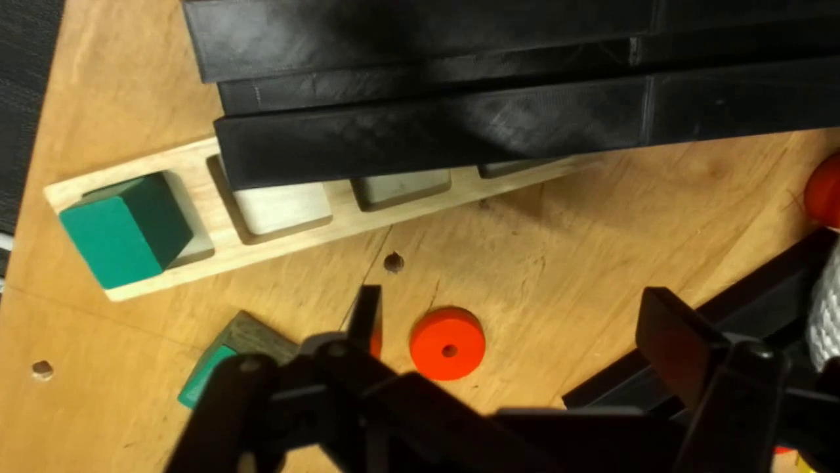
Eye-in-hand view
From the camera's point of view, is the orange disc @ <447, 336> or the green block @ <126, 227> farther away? The orange disc
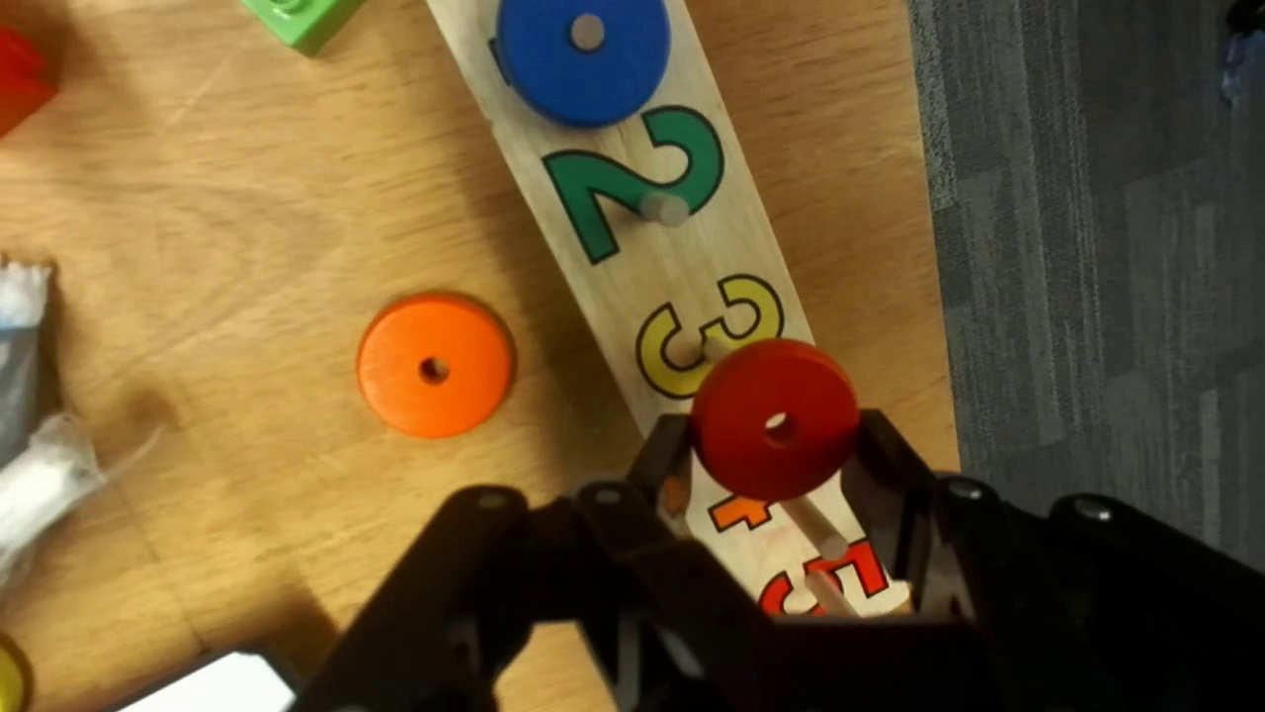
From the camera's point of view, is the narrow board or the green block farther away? The narrow board
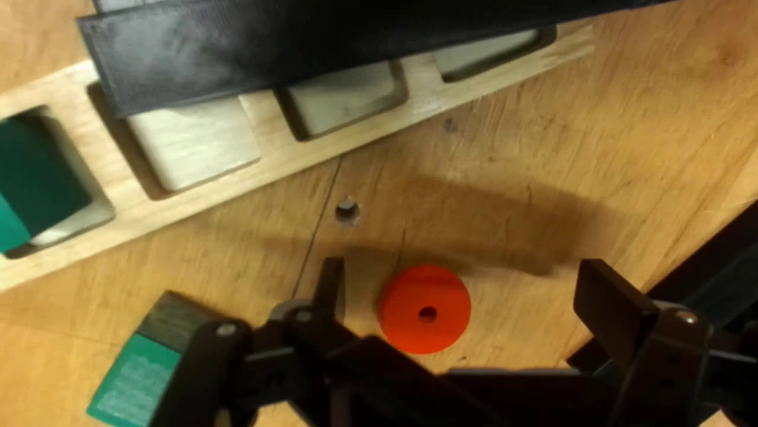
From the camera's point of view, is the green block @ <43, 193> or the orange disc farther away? The orange disc
